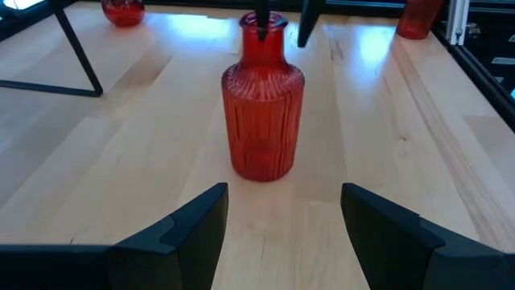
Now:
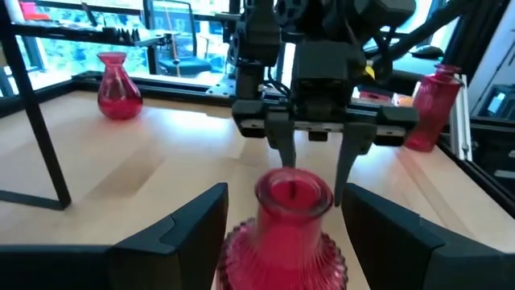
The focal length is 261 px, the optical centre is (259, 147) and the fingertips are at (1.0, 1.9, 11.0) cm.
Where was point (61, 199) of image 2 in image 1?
[96, 89]
